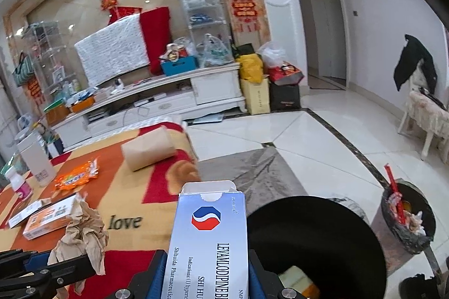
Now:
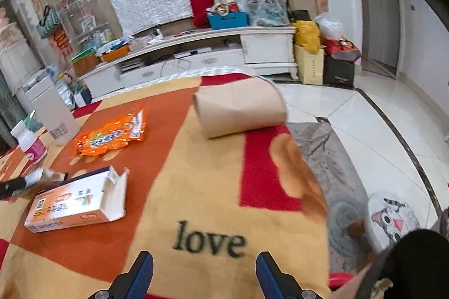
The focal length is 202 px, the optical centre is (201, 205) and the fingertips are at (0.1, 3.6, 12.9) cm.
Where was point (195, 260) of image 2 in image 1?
[118, 232]
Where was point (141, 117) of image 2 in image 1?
[96, 163]
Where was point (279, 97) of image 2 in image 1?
[169, 139]
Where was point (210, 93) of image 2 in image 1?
[129, 144]
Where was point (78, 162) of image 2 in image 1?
[58, 194]
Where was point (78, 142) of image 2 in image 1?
[57, 182]
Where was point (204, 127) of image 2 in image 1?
[128, 165]
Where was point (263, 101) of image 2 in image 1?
[160, 142]
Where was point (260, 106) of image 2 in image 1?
[158, 146]
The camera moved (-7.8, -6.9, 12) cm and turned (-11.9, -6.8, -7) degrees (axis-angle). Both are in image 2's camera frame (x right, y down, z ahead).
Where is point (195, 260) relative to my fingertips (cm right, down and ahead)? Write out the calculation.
Same point in image 1: (118, 232)
Lens distortion: small
Without the rotation = (118, 232) rotated by (11.9, 6.8, 7) degrees = (145, 181)
Shift in y = 181 − 260 = -79 px
Pixels from centre = 181 − 205 = -24 px
Depth = (focal length × move down − pixels from centre × move ahead) / shift = (202 × (-6.9) − (-24) × 12) / (-79) = (-1393.8 − (-288)) / (-79) = -1105.8 / (-79) = 14.0 cm
Right of the camera = (x − centre x) × depth / focal length = (195 − 201) × 14.0 / 202 = -0.4 cm
Down from the camera = (y − centre y) × depth / focal length = (260 − 205) × 14.0 / 202 = 3.8 cm
From the fingertips = (right, down, depth) − fingertips = (-0.4, 3.8, 14.0) − (0.1, 3.6, 12.9) = (-0.5, 0.2, 1.1) cm
Is that point where the fingertips would close? maybe
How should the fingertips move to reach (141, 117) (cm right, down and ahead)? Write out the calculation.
Same point in image 1: (96, 163)
Lens distortion: too large to triangulate
Depth by eye ≈ 24.6 cm
Right of the camera ≈ -8.1 cm
Down from the camera ≈ -11.8 cm
From the fingertips = (right, down, depth) − fingertips = (-8.1, -11.8, 24.6) − (0.1, 3.6, 12.9) = (-8.2, -15.4, 11.7) cm
Is that point where the fingertips would close? no
